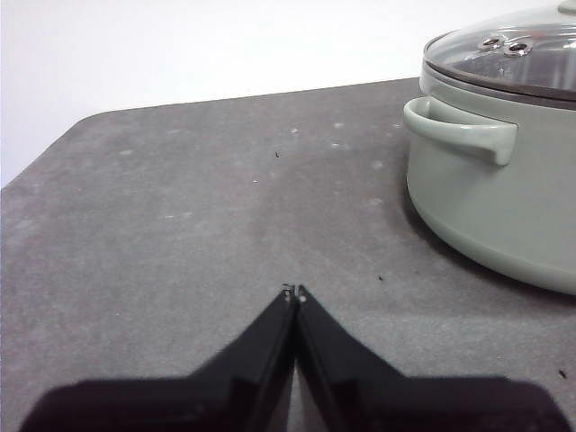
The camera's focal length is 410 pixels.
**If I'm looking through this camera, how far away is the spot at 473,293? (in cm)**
28.4 centimetres

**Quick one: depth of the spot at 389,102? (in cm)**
65.3 centimetres

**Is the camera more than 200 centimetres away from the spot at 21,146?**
No

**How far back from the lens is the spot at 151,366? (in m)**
0.259 metres

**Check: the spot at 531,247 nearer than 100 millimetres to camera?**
No

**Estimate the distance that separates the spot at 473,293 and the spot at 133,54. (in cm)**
66.1 centimetres

